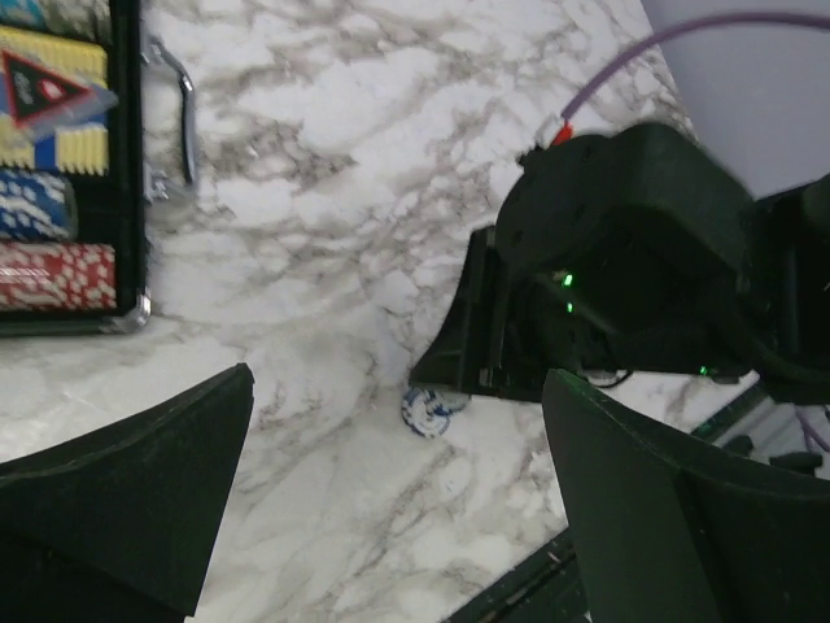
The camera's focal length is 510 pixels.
left or right to line up w/ the case at x=113, y=200?
Answer: Left
Give the lateral move that would center the gripper on the dark red triangle at x=39, y=91.
Answer: 22.6 centimetres left
Along the line the hand is pointing, how far ahead of the fingertips does the case at x=113, y=200 lie?
Answer: 18.3 centimetres
Is the dark red triangle at x=39, y=91 beyond where the jaws end up after a 42 centimetres advance along their pointing direction?
Answer: No
